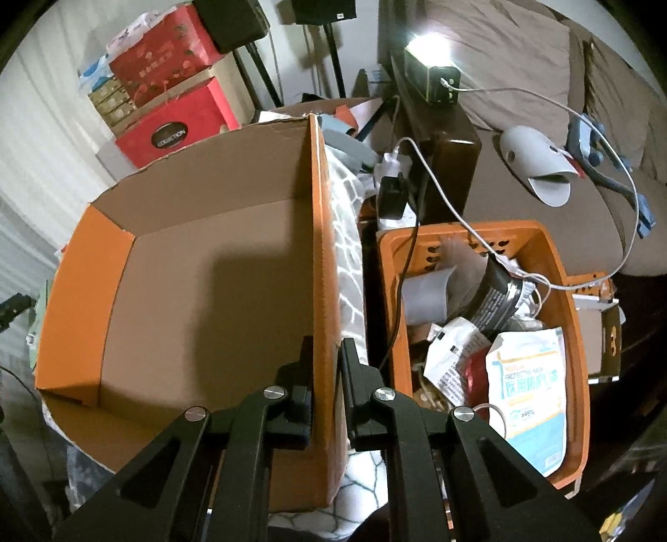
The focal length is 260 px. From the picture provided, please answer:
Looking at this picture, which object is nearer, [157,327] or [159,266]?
[157,327]

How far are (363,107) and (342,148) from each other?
7.88 inches

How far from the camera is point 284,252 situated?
22.7 cm

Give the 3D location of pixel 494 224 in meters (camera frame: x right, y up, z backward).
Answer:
(0.207, 0.065, -0.268)

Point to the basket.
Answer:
[571,317]

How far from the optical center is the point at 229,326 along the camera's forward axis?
202 millimetres

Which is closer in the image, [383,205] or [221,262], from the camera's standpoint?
[221,262]

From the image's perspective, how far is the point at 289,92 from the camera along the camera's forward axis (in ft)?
2.823

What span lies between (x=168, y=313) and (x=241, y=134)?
183 mm

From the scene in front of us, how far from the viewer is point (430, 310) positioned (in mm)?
262

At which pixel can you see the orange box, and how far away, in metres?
[209, 267], 0.234 metres

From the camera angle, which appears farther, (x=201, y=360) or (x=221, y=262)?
(x=221, y=262)

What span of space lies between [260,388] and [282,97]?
94.5 cm

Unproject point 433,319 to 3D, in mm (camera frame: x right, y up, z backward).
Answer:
(115, -46, -261)

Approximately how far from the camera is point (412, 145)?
1.194ft

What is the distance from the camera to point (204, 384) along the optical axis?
0.181 meters

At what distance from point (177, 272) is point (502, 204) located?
1.847 feet

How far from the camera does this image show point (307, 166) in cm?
22.3

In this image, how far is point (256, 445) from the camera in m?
0.056
